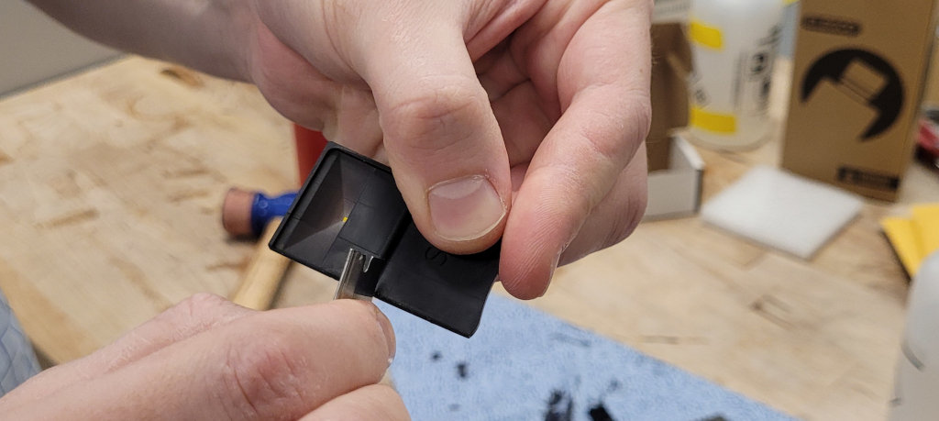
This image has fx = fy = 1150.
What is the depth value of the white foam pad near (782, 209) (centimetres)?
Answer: ~84.2 centimetres
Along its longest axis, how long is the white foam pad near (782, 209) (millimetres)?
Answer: ~110 millimetres
